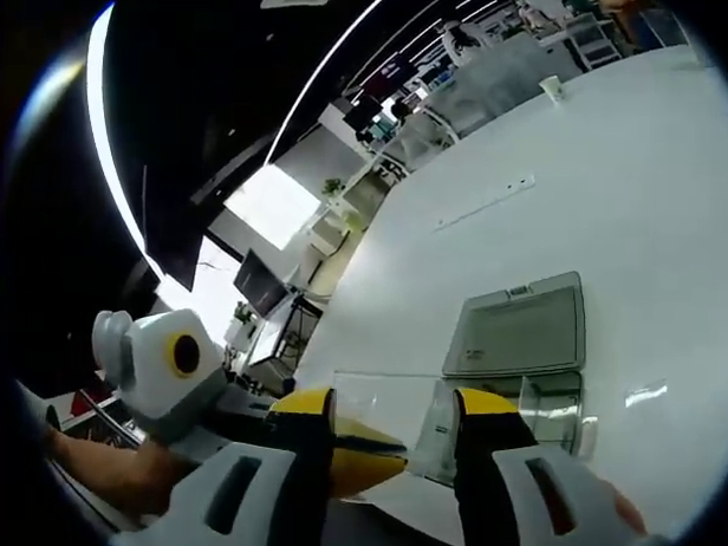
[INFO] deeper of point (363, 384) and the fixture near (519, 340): point (363, 384)
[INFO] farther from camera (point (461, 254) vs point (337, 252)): point (337, 252)
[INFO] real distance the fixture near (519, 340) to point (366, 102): 4.0 metres
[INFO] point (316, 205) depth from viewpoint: 4.9 metres
